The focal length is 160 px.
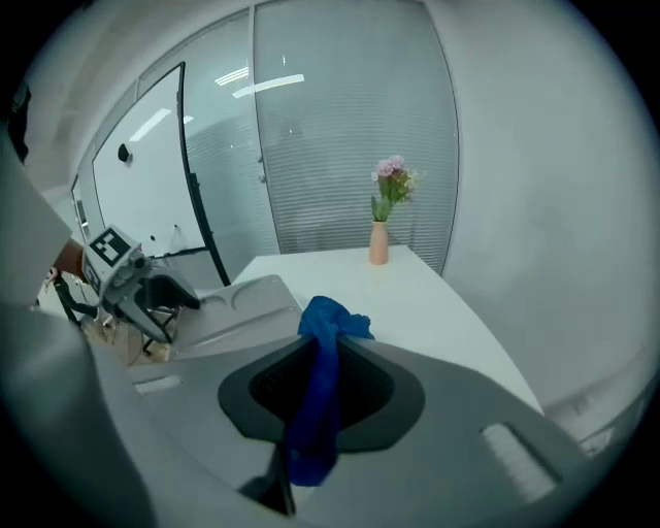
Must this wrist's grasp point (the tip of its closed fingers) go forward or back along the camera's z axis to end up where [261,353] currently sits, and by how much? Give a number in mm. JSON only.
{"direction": "back", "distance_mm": 37}

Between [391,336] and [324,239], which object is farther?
[324,239]

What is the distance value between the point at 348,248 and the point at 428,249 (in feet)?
1.652

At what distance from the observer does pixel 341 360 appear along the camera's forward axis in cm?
9.0

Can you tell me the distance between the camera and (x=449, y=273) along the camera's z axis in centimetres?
87.8

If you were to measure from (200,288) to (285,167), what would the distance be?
1.187 meters

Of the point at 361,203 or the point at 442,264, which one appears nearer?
the point at 361,203

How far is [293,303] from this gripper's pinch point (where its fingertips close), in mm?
119

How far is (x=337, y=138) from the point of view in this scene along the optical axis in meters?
0.621

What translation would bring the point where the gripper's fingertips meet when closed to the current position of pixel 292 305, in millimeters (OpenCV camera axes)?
(-46, 12, 106)

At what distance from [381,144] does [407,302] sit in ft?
2.348

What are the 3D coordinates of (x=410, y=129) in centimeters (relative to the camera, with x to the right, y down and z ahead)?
(38.8, -62.7, 56.5)

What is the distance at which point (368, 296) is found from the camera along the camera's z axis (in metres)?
0.332

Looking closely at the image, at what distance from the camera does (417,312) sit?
271 millimetres

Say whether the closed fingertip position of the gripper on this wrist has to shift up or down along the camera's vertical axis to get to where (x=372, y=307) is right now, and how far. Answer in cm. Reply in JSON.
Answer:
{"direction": "down", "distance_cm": 4.3}

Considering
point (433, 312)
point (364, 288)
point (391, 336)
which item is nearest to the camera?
point (391, 336)

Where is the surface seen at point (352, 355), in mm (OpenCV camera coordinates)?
(13, 54, 80)

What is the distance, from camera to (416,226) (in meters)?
0.804

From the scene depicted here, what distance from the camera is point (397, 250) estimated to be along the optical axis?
1.731 ft

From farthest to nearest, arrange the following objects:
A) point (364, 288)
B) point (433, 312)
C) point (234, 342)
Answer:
point (364, 288)
point (433, 312)
point (234, 342)

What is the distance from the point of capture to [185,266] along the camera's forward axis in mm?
1000

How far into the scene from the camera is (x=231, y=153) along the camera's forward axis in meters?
0.646

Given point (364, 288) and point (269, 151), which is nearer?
point (364, 288)

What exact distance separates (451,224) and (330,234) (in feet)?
2.378

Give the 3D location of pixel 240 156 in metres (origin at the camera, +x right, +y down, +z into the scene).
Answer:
(-0.462, -0.541, 0.657)

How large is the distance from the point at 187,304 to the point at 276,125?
824mm

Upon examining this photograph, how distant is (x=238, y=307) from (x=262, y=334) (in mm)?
75
